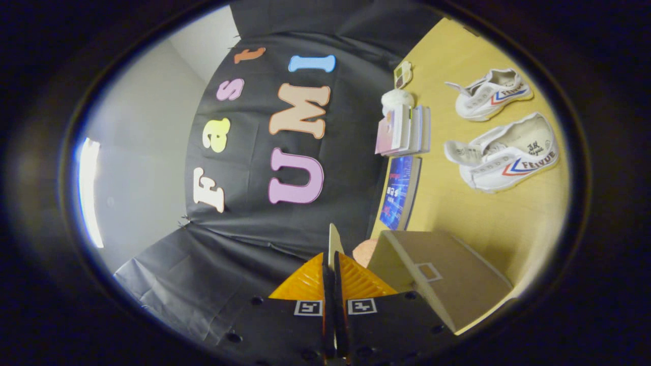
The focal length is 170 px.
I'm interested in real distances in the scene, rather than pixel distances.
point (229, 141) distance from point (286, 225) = 68 cm
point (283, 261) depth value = 85 cm
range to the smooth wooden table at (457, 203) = 28 cm
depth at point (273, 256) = 86 cm
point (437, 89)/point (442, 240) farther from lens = Point (437, 89)
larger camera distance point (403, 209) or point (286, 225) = Point (286, 225)
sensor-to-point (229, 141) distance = 84 cm
